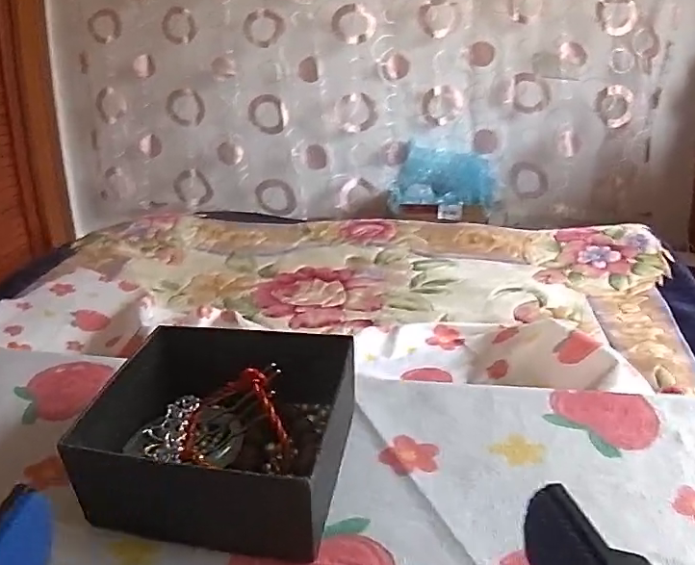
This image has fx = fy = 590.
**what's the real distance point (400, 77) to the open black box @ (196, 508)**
It's about 1.97 m.

